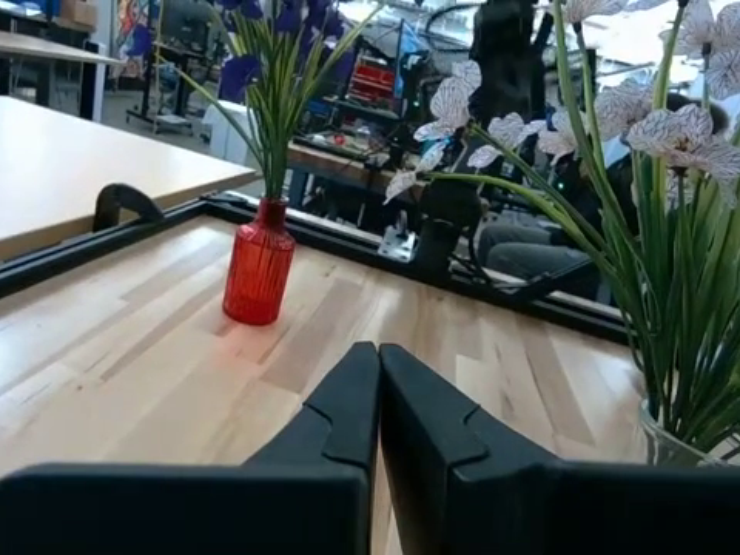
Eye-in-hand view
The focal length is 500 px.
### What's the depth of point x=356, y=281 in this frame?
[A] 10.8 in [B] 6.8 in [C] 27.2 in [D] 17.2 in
C

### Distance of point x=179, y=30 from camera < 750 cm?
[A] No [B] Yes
B

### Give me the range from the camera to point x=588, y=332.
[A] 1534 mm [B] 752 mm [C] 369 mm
B

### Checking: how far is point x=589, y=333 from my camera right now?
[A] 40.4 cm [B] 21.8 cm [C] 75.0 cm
C

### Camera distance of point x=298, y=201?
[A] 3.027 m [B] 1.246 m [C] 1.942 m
C

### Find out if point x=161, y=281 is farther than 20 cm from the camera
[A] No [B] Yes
B

